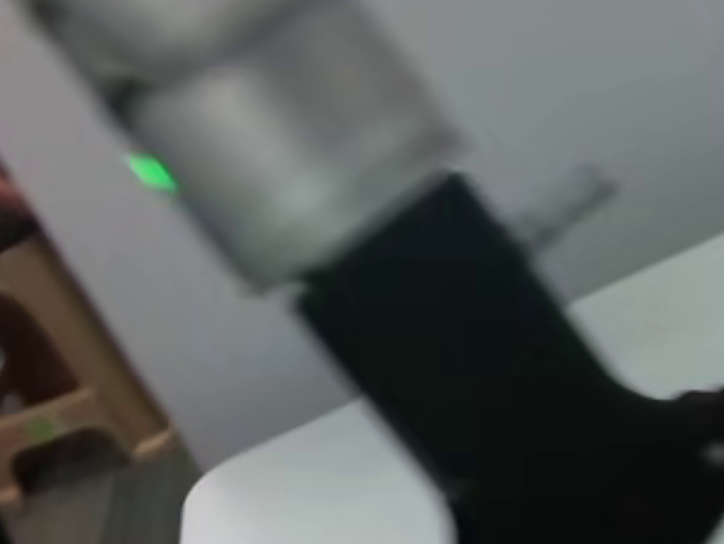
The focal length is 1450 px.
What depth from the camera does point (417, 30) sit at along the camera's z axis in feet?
2.48

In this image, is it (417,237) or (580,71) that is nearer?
(417,237)

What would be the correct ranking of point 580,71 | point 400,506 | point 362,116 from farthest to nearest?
point 580,71, point 400,506, point 362,116

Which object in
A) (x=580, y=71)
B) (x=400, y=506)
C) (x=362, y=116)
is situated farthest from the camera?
(x=580, y=71)

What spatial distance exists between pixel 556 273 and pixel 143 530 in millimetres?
1643

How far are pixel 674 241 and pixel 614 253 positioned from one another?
3.5cm

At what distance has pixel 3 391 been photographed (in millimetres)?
2743

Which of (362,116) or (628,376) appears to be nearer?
(362,116)

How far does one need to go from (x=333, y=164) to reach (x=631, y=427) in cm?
9.6

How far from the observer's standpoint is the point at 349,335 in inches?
13.27

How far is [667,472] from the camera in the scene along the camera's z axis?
0.35 meters

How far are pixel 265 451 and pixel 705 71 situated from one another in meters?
0.31

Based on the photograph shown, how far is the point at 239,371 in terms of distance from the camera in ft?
2.70

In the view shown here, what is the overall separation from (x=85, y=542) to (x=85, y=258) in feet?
5.52

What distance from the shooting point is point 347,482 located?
0.70m

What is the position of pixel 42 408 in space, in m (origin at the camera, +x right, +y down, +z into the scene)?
(-0.553, 0.239, 2.626)

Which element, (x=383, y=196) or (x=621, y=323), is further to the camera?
(x=621, y=323)

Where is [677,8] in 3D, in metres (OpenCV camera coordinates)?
(0.163, -0.137, 0.754)

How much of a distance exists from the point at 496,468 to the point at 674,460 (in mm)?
45

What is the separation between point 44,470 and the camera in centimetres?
270.6

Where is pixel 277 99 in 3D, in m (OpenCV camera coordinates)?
(-0.018, -0.038, 0.326)

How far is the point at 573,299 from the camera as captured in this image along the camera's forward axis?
81.6cm

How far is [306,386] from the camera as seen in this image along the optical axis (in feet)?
2.71
